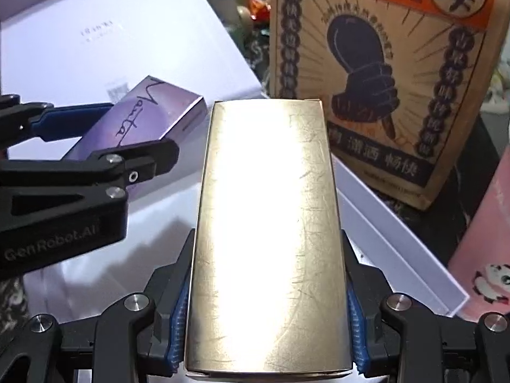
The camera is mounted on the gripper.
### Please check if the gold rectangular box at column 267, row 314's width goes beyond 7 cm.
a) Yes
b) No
b

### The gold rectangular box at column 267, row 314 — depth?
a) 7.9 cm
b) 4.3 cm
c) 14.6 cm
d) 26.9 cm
a

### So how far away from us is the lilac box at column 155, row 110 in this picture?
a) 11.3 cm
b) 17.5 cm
b

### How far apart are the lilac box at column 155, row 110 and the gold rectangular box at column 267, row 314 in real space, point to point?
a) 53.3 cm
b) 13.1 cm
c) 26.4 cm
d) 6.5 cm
b

